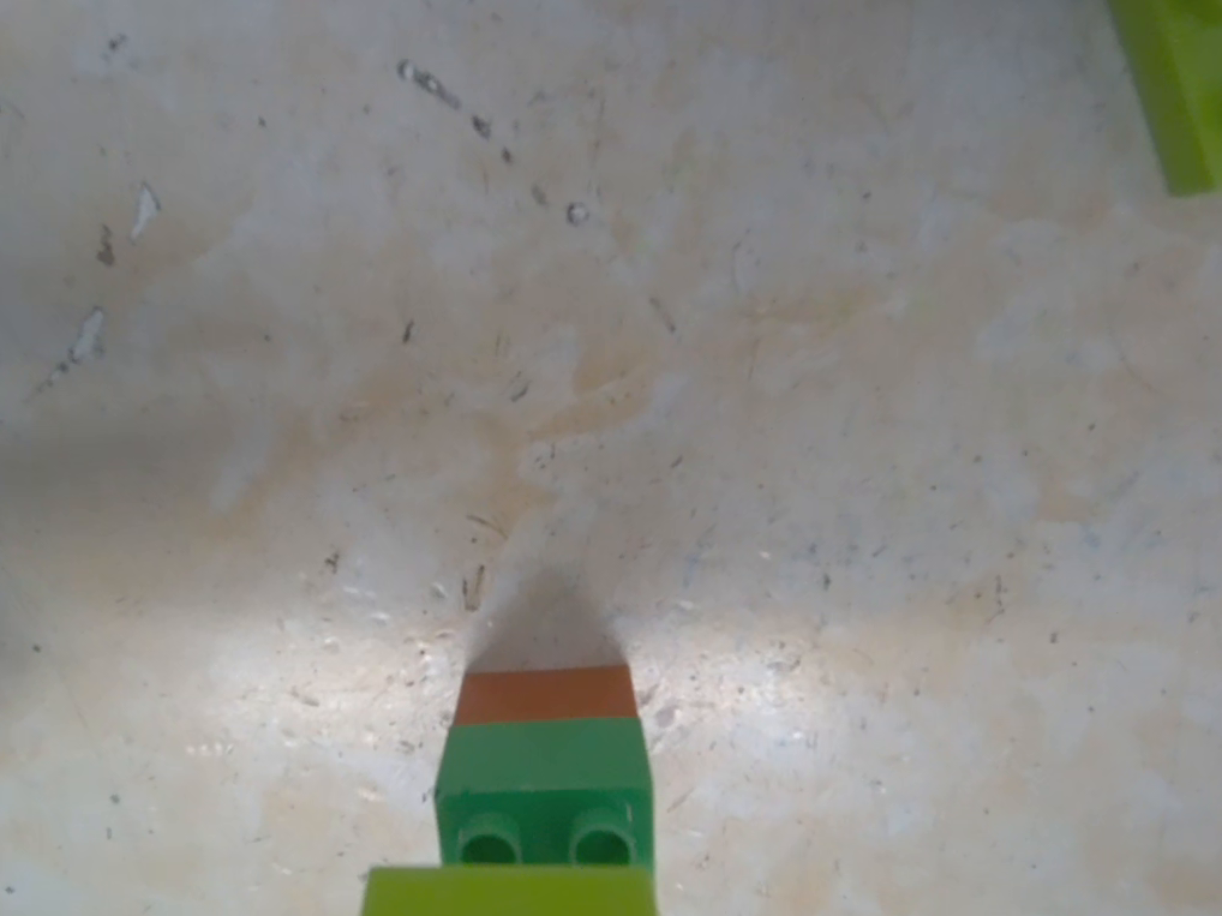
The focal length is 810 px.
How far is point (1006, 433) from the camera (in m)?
0.135
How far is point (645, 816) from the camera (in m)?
0.119
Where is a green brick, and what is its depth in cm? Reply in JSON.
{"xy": [543, 788], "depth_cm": 11.8}
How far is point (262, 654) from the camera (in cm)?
15.5
